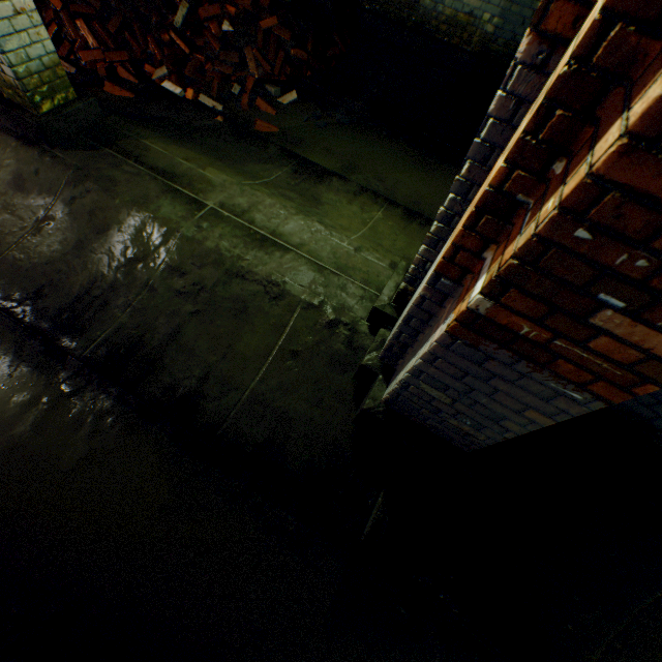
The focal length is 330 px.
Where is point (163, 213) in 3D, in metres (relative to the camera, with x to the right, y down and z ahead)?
(-1.49, -1.05, 2.96)

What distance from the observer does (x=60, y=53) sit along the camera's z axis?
426 cm

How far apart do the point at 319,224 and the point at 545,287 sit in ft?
8.00

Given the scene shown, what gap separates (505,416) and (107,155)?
403 centimetres

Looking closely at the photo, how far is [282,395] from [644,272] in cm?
223

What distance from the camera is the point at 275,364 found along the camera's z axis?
2.69 m

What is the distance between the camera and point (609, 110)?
85 centimetres

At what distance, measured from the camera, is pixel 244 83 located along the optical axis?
4.97 metres

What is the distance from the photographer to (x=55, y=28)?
4121mm

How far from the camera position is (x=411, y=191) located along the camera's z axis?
4363mm

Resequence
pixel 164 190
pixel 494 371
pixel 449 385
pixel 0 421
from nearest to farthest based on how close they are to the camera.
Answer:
pixel 494 371 < pixel 449 385 < pixel 0 421 < pixel 164 190

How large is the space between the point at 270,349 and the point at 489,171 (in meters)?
1.93

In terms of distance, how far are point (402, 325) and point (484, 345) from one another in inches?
26.6

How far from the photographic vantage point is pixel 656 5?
0.72m

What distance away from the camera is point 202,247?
2.86 meters

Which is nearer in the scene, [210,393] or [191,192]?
[210,393]

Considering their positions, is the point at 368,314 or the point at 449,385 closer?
the point at 449,385

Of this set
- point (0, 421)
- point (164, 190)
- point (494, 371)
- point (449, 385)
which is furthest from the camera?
point (164, 190)

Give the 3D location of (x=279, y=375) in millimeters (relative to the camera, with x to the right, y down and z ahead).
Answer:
(-413, 363, 2672)

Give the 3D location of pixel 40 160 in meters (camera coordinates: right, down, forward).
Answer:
(-2.71, -1.59, 3.09)

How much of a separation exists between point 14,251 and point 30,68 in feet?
5.05

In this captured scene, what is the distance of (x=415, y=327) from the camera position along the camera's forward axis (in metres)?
1.95

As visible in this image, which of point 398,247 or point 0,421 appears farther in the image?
point 398,247
